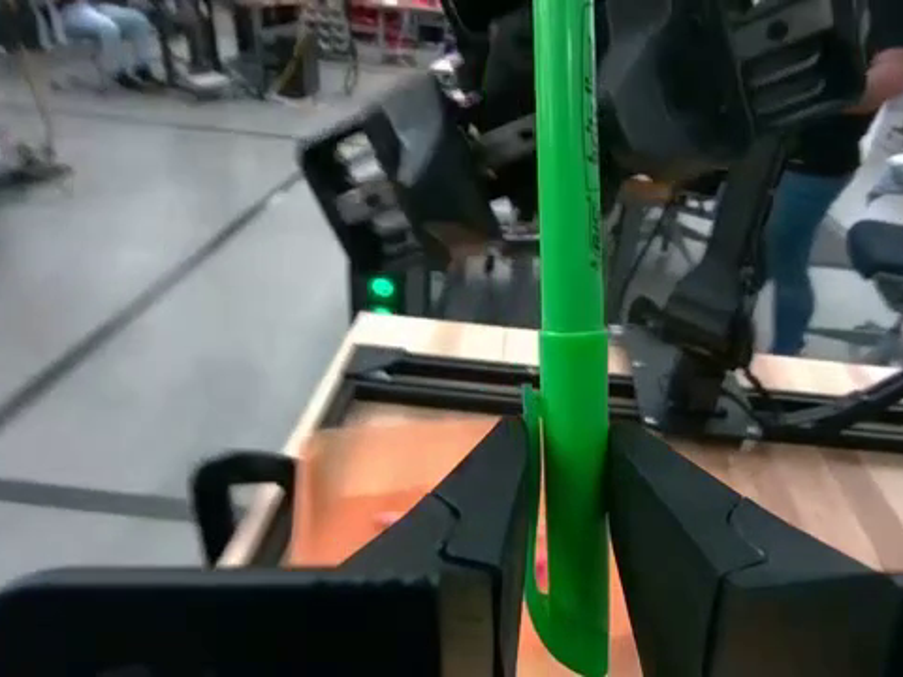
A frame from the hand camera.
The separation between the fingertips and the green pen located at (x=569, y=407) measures 1.3 centimeters.
